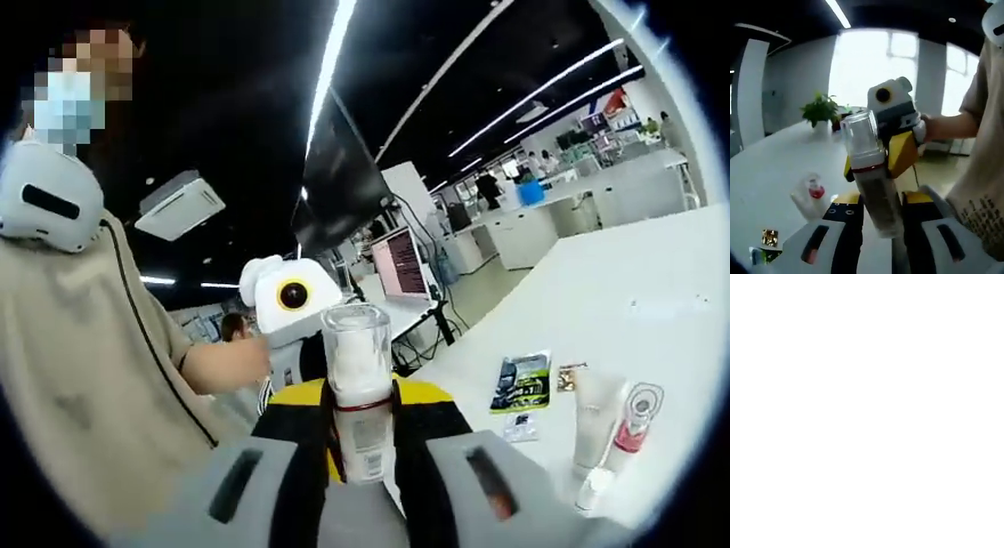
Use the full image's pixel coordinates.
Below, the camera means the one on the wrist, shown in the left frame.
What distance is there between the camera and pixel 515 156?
4.166 metres

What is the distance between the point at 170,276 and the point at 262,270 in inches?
185.61

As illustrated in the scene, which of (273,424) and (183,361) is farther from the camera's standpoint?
(183,361)

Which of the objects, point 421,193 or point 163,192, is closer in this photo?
point 163,192

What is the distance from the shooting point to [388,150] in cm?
374.7

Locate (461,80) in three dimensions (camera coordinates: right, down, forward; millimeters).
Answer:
(1295, -2540, 2211)

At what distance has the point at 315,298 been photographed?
19.0cm

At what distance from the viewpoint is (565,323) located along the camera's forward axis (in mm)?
403

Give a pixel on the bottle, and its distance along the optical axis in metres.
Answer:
(360,388), 0.094 metres

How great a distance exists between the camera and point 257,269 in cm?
20.4

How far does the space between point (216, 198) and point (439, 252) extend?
327.0 centimetres

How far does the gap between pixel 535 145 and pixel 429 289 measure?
5400 mm

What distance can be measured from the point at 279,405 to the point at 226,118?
237.5 cm

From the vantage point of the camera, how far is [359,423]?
0.094 metres

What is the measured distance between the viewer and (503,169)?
4.397 m

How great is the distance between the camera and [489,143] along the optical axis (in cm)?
433.2

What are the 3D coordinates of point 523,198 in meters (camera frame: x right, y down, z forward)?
(1.839, -0.847, 2.230)

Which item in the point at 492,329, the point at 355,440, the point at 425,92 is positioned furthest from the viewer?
the point at 425,92

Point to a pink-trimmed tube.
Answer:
[631, 429]
